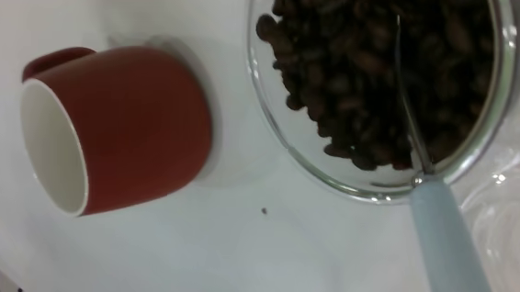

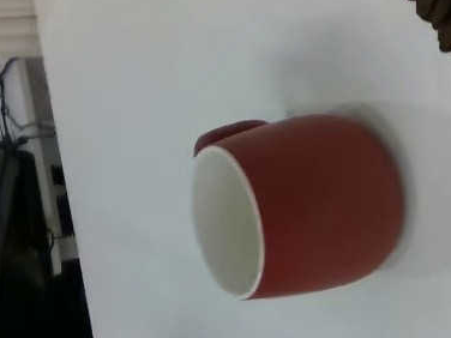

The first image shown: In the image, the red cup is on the left.
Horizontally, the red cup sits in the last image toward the right.
